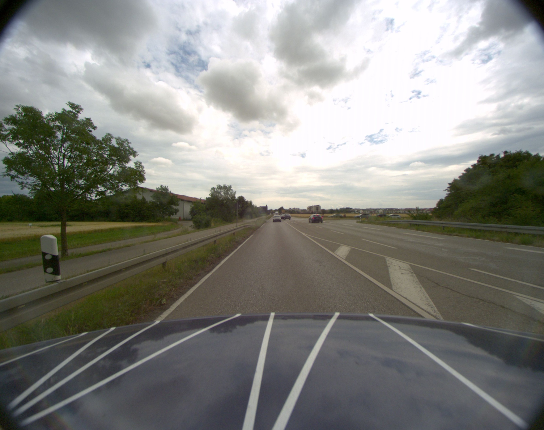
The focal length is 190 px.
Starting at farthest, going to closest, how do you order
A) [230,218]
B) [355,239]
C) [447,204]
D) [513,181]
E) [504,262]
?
[230,218]
[447,204]
[513,181]
[355,239]
[504,262]

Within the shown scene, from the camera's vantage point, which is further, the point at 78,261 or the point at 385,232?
the point at 385,232

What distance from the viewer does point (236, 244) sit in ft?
33.1

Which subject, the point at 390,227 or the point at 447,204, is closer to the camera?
the point at 390,227

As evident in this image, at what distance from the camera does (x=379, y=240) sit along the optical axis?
1095 centimetres

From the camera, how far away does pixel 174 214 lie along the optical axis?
4753cm

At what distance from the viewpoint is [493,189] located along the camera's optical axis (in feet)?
47.9

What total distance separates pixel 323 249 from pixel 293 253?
1599 mm

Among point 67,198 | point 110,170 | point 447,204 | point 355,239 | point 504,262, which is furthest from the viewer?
point 447,204

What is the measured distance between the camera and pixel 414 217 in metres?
19.6

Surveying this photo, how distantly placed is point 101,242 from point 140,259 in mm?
12770

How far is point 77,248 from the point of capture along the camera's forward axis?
14300 millimetres

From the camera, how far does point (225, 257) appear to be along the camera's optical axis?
740cm

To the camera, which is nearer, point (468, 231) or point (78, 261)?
point (78, 261)

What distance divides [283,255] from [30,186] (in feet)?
31.5

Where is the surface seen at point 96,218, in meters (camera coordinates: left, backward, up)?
(40.91, -44.25, -0.20)

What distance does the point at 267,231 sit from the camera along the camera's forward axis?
18358 mm

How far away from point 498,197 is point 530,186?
1.66 meters

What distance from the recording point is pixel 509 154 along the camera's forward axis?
80.3 feet

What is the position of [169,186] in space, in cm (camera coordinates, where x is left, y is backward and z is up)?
(2587, -4747, 751)

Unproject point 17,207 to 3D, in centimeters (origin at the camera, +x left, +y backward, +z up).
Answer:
(6050, -4526, 221)

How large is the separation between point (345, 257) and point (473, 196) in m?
18.7

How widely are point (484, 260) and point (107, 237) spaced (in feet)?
90.9
